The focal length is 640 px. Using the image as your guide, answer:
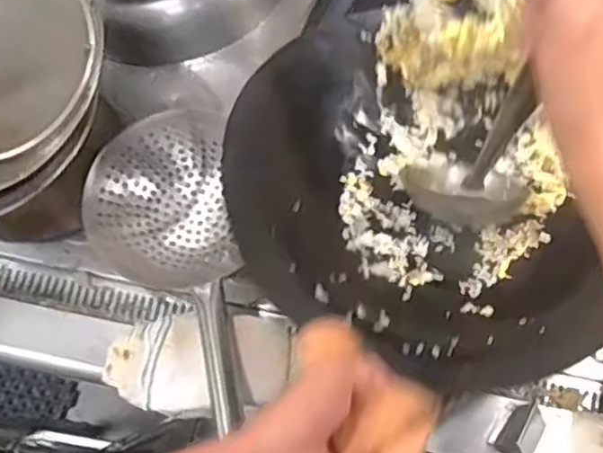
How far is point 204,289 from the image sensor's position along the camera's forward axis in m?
0.790

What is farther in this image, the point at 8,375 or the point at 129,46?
the point at 8,375

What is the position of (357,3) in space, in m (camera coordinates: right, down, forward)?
(0.076, -0.276, 0.807)

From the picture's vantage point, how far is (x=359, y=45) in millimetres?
713

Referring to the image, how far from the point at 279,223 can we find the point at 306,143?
10.5 cm

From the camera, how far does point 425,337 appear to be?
23.27 inches

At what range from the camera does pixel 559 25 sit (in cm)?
23.4

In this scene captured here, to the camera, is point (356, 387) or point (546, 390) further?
point (546, 390)

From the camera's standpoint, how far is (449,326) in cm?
60.3

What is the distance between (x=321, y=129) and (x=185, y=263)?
28.5 cm

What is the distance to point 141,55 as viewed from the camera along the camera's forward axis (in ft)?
3.176

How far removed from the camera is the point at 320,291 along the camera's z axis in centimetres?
60.5

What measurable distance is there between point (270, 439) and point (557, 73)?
264mm

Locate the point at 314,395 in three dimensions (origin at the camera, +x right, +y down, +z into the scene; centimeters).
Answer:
(1.2, 10.9, 41.8)

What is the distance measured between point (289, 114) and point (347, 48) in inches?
4.09

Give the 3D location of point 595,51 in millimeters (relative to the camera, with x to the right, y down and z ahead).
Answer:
(114, -69, 232)

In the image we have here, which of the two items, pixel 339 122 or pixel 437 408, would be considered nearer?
pixel 437 408

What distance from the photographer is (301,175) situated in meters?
0.673

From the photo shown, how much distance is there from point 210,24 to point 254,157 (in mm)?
439

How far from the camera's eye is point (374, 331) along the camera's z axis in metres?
0.594

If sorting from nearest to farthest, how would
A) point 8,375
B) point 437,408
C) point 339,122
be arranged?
point 437,408
point 339,122
point 8,375

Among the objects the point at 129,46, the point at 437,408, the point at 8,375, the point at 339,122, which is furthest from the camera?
the point at 8,375

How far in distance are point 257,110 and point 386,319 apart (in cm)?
23.7
